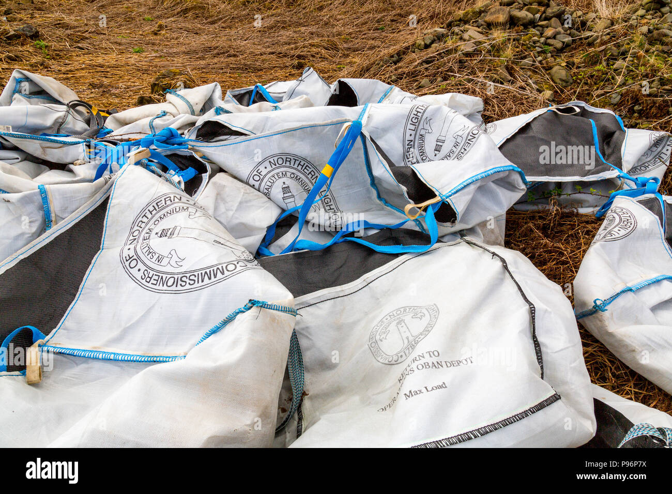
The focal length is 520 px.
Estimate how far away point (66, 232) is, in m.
1.121
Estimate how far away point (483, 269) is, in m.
1.135
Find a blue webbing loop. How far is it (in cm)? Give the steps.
Pixel: (351, 226)
Edges: (280, 215), (434, 219)
Size in pixels = √((434 − 280)² + (219 − 215)²) = 154 px
True size ≈ 37.4 cm
Depth = focal length × true size ÷ size in pixels = 520 × 37.4 ÷ 154 = 126.3 cm
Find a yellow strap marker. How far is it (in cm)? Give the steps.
Pixel: (33, 364)
Edges: (31, 384), (35, 341)
Size in pixels = √((35 − 31)² + (384 − 341)²) = 43 px
True size ≈ 7.7 cm
Depth = focal length × true size ÷ size in pixels = 520 × 7.7 ÷ 43 = 93.1 cm
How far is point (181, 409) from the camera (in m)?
0.838
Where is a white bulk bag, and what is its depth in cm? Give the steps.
Pixel: (369, 163)
Edges: (187, 136), (523, 181)
Size in pixels = √((523 − 187)² + (181 − 136)²) = 339 px
True size ≈ 88.2 cm
Depth = focal length × true size ÷ size in pixels = 520 × 88.2 ÷ 339 = 135.3 cm
